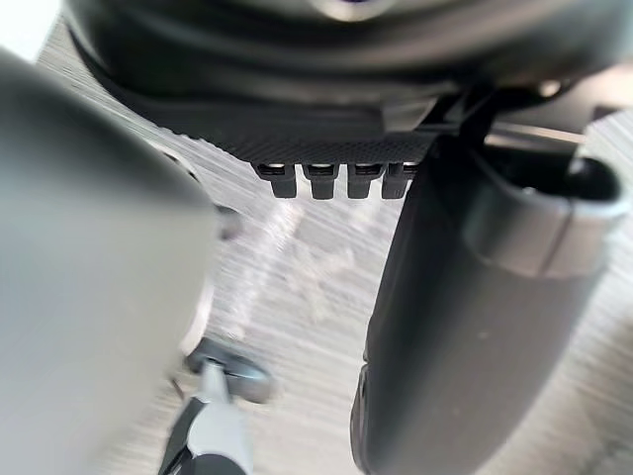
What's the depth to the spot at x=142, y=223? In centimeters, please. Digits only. 13.1
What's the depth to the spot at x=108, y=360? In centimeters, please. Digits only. 12.6
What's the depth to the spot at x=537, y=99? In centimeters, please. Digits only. 4.2
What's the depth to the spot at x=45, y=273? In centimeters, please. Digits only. 9.4
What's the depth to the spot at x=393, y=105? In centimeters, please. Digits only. 4.7
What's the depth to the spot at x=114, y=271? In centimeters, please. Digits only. 12.0
